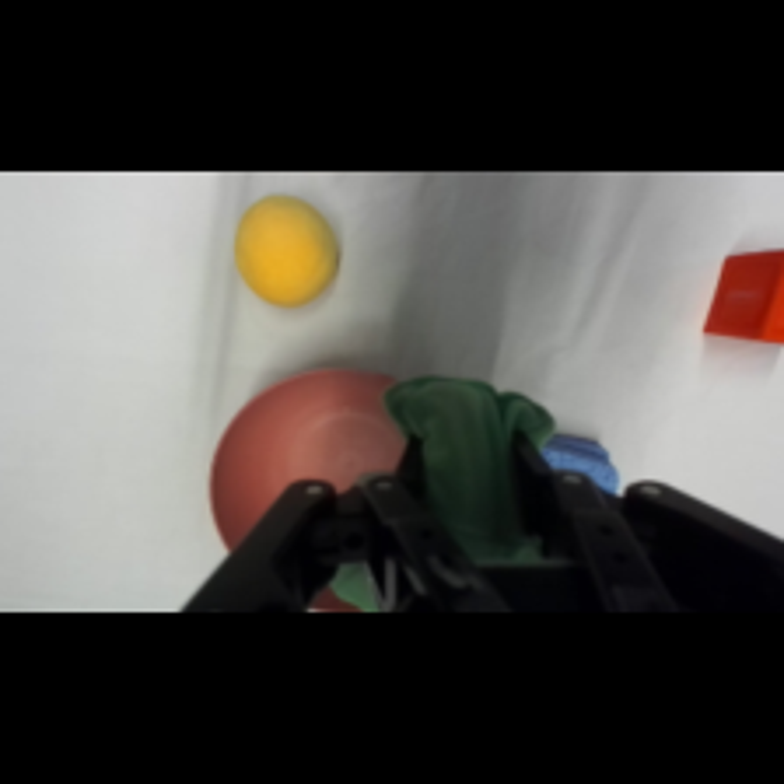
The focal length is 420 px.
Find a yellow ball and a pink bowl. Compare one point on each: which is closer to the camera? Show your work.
Yellow ball: at (285, 250), depth ≈ 24.5 cm
Pink bowl: at (299, 460), depth ≈ 33.2 cm
Comparison: 24.5 < 33.2
Closer: yellow ball
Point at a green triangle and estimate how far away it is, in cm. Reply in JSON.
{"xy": [463, 460], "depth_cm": 14.5}
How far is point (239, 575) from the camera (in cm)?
8.3
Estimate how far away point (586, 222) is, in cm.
30.2
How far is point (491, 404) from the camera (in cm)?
15.7
